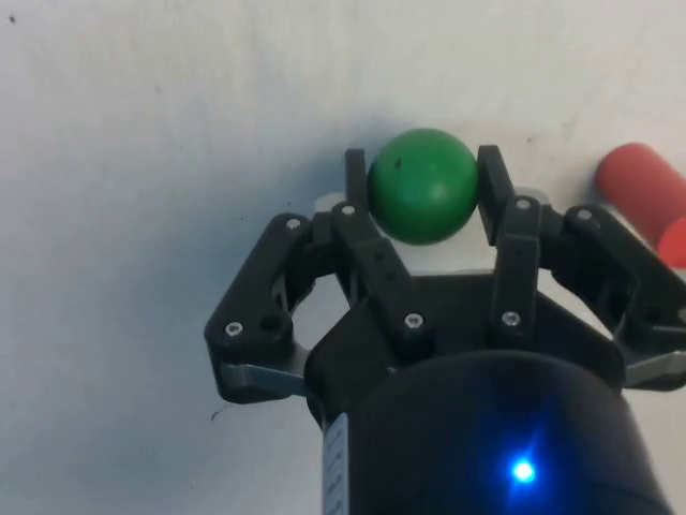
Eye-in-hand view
i need the depth for the point at 61,317
Report lengths in centimetres.
Around 32.6 centimetres.

i need the depth for the point at 84,270
Report lengths in centimetres.
Around 31.2 centimetres.

i need the depth for the point at 666,217
Report lengths in centimetres.
Around 25.6 centimetres.

i need the depth for the point at 120,189
Report lengths in centimetres.
Around 28.9 centimetres.

i need the depth for the point at 65,109
Report lengths in centimetres.
Around 26.7 centimetres.

i need the depth for the point at 548,105
Report lengths in centimetres.
Around 28.3 centimetres.

